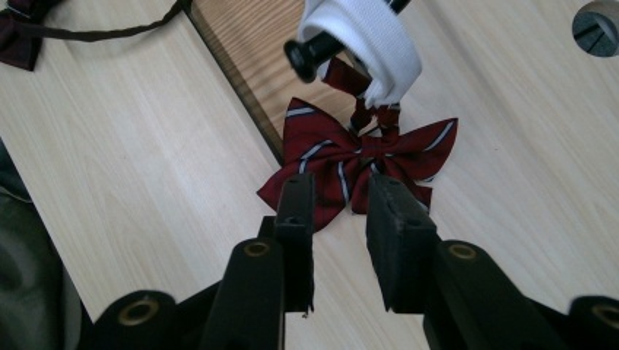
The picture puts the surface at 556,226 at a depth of 26 cm.
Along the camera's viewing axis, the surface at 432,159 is 25 cm out.
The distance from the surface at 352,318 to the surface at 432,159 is 15 cm.
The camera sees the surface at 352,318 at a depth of 27 cm.
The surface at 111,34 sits 29 cm from the camera.
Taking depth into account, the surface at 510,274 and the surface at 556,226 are 5 cm apart.
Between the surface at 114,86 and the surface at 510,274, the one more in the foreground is the surface at 510,274.
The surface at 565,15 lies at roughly 26 cm from the camera.
